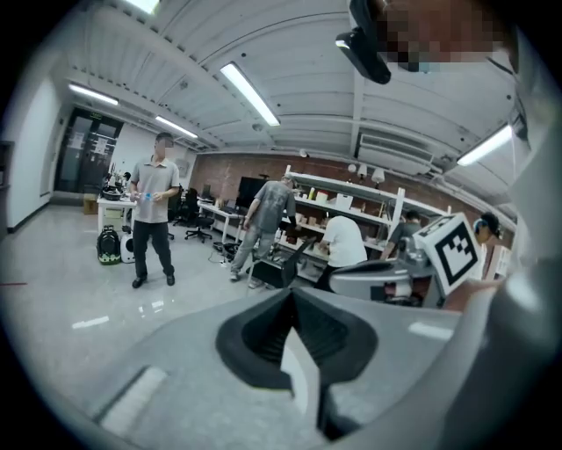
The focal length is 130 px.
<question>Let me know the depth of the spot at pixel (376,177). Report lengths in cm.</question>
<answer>174.5 cm.</answer>
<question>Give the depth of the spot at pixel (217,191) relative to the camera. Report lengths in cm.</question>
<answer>362.3 cm.</answer>
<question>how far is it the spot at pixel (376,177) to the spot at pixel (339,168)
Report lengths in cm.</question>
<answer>89.3 cm.</answer>
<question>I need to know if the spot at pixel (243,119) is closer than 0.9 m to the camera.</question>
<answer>No.</answer>
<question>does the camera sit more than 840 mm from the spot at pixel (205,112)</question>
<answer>Yes.</answer>
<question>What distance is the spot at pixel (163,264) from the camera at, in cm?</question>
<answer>112.7 cm.</answer>
